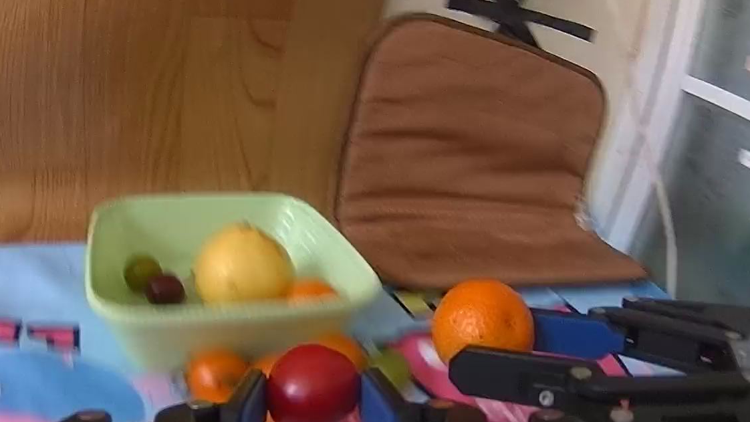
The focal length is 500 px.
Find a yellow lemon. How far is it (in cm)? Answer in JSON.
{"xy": [243, 271], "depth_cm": 30.2}
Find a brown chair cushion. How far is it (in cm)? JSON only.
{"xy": [469, 160], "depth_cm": 53.0}
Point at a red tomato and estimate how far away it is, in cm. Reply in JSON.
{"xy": [312, 388], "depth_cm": 14.1}
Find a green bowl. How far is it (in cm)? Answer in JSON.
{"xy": [148, 324], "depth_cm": 24.2}
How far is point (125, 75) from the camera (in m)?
0.38
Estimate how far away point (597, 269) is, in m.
0.47
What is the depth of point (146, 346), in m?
0.26
